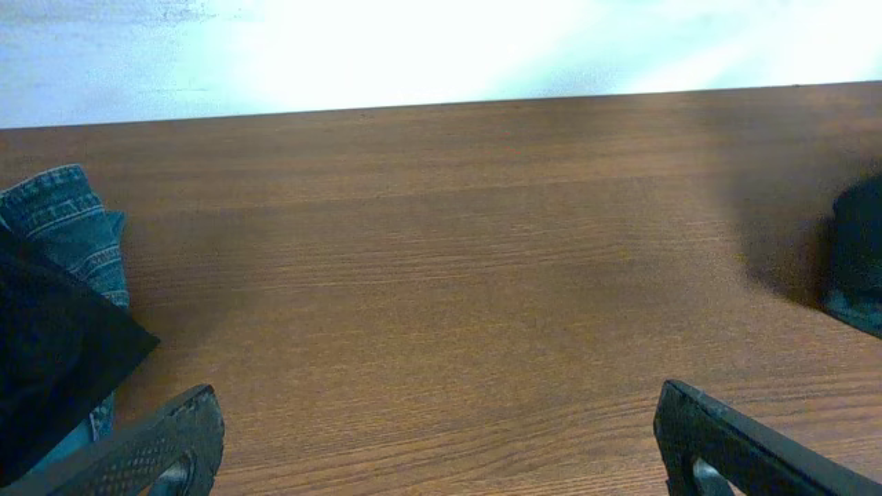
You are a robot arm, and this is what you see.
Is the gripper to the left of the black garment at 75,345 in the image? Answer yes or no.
No
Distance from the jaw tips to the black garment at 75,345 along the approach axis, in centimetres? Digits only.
14.4
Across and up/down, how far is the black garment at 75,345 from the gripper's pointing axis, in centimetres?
left by 22.2; down by 9.8
